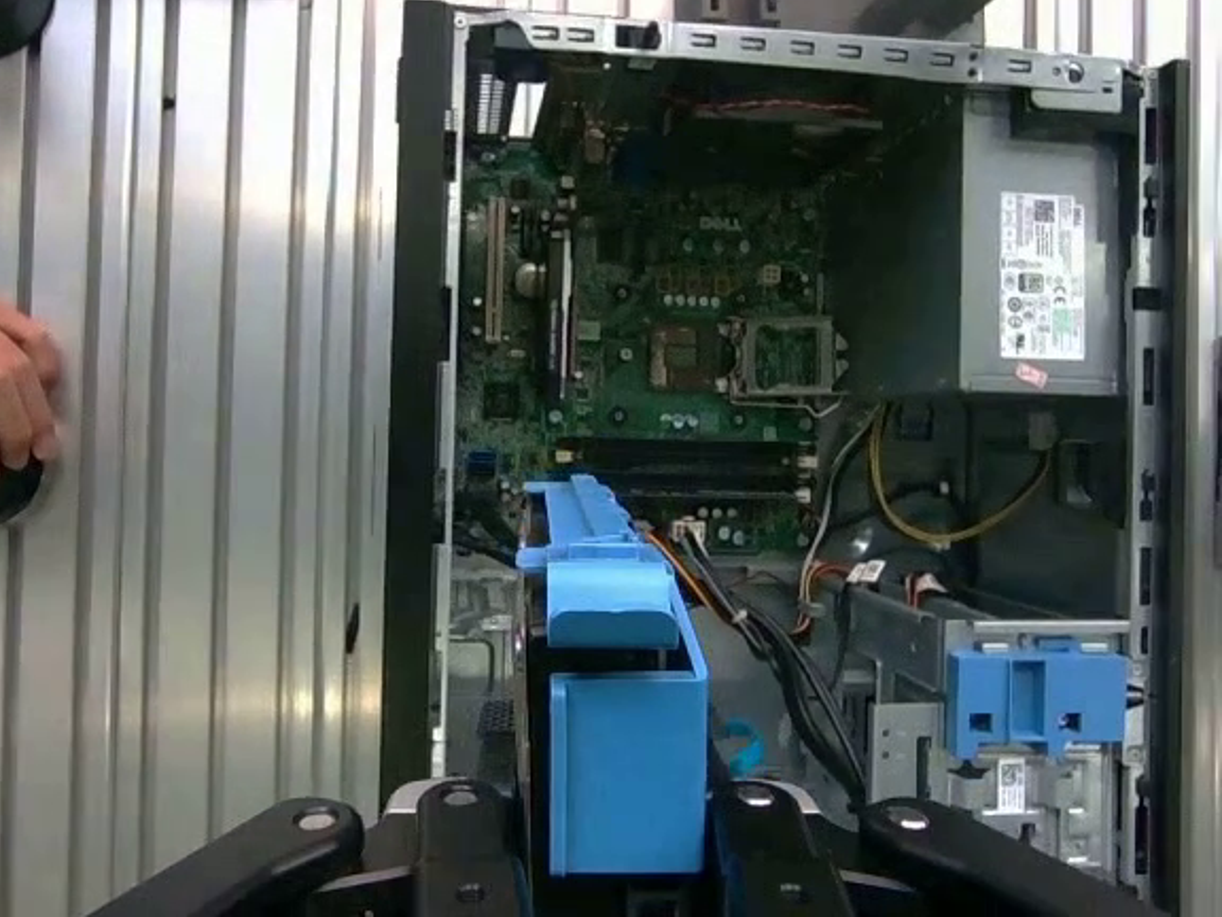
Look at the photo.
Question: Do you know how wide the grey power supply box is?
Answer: Around 15 centimeters across.

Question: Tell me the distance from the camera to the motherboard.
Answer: 51 centimeters or so.

